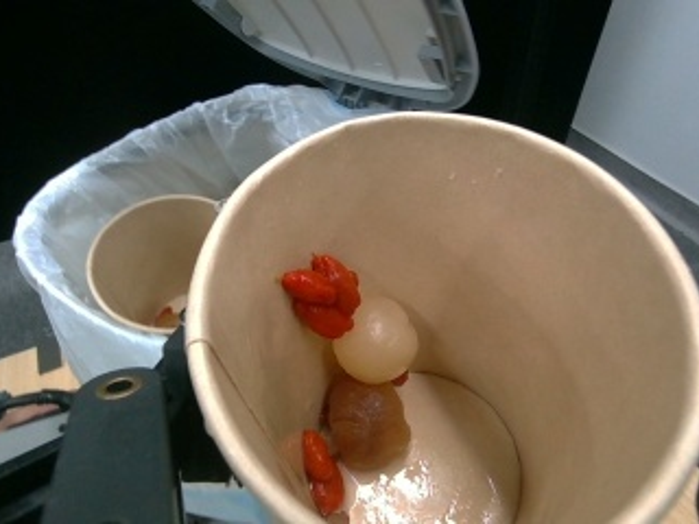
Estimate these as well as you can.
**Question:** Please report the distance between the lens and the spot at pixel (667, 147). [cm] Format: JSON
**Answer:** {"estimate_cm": 139.9}

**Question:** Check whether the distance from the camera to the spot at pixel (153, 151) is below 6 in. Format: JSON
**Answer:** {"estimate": false}

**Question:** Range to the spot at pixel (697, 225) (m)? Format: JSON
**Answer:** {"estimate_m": 1.383}

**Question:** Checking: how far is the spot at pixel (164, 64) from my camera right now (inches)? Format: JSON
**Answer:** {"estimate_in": 41.6}

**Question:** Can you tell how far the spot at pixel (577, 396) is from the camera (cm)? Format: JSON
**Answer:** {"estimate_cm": 10.1}

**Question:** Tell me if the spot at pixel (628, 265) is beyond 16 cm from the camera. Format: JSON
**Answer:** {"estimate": false}

